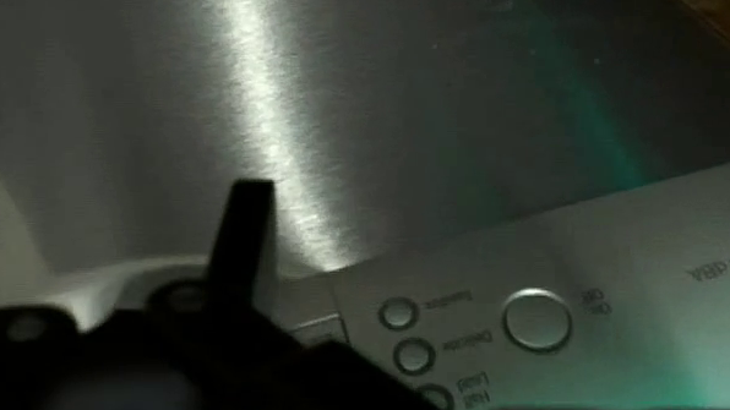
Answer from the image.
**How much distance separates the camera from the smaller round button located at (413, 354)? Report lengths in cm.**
28

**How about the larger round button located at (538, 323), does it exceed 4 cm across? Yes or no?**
no

